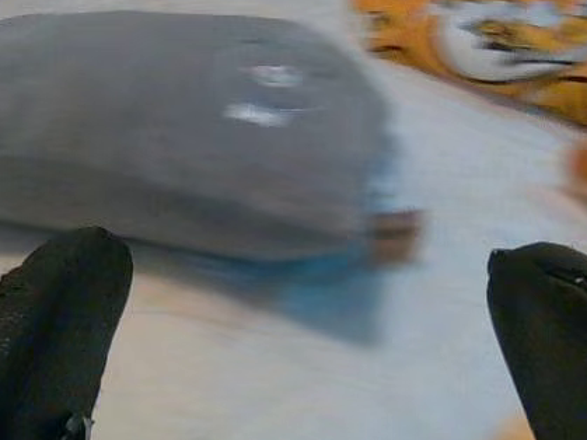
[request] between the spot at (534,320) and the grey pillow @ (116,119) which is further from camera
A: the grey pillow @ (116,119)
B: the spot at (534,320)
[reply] A
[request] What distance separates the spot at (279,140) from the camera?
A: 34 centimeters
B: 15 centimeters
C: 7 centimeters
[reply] A
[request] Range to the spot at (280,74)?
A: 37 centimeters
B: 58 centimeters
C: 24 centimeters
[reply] A
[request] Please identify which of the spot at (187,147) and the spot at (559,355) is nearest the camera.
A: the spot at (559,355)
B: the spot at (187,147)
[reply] A
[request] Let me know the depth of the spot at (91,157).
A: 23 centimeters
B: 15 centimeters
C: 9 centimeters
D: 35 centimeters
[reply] D
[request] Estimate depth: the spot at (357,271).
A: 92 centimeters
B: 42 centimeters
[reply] B
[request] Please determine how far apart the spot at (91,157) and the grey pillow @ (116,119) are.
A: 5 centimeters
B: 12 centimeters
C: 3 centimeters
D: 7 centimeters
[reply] C
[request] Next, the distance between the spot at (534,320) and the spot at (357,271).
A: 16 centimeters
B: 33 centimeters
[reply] B
